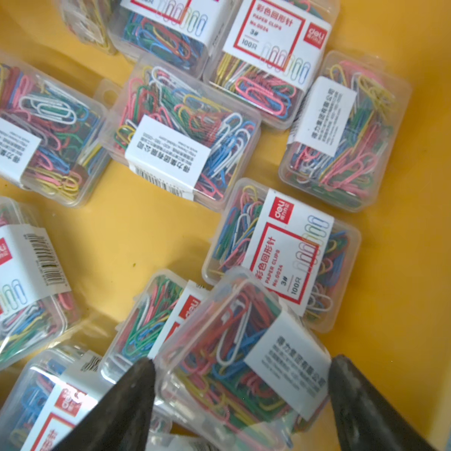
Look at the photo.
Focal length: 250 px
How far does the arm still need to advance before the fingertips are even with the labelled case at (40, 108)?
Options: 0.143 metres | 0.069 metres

0.069 metres

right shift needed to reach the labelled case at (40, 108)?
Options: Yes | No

No

